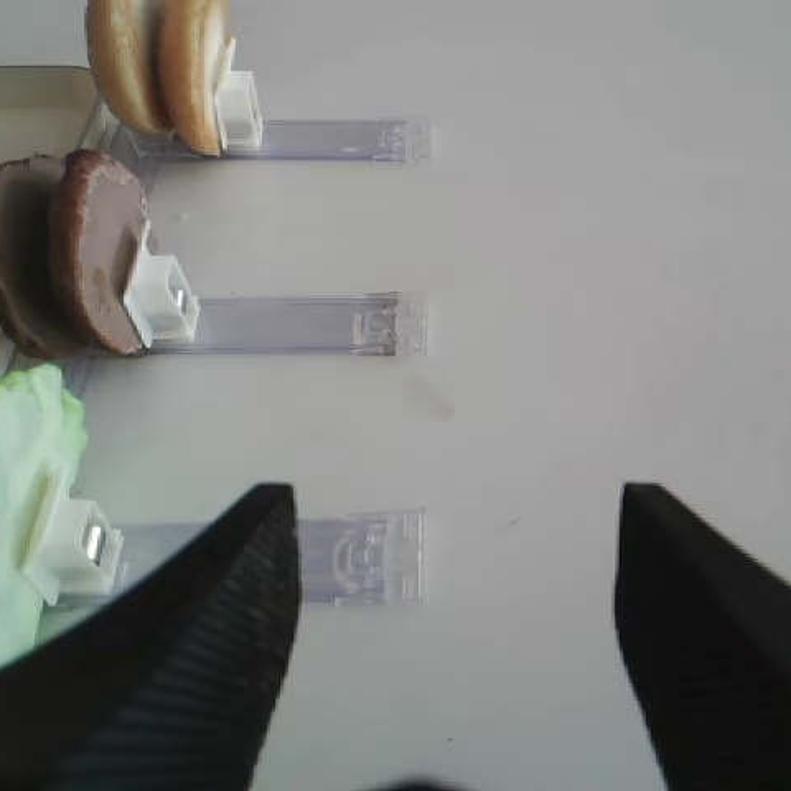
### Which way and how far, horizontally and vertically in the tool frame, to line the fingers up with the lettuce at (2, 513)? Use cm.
15.1 centimetres left, 7.6 centimetres down.

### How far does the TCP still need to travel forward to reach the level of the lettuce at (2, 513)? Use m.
0.130 metres.

